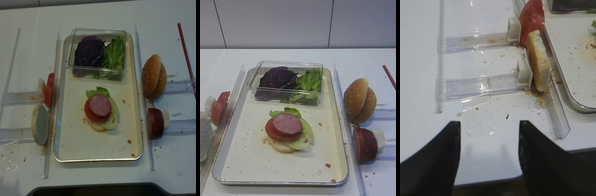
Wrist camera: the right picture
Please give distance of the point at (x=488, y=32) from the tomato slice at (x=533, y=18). That's roughly 10.0 centimeters.
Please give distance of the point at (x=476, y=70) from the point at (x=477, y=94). That's roughly 4.8 centimeters.
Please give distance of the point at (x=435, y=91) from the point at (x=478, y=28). That's roughly 16.3 centimeters.
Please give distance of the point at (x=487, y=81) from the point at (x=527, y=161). That's roughly 24.2 centimeters.
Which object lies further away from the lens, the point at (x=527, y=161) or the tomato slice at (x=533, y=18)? The tomato slice at (x=533, y=18) is further.
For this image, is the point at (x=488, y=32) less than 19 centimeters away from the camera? No
